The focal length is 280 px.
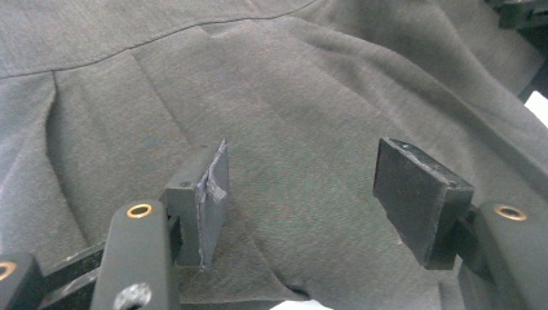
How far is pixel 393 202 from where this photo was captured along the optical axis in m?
0.090

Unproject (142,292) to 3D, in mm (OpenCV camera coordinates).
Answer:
(-23, 24, 49)

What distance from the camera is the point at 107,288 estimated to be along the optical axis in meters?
0.049

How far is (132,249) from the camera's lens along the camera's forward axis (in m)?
0.058

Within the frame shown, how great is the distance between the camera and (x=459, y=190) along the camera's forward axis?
68 mm

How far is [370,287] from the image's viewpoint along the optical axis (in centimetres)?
15.4

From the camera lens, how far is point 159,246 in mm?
59

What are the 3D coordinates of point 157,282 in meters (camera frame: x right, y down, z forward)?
(-0.021, 0.023, 0.051)

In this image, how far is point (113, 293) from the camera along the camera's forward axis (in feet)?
0.159

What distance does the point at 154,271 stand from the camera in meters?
0.053

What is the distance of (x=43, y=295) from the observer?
5.8 centimetres
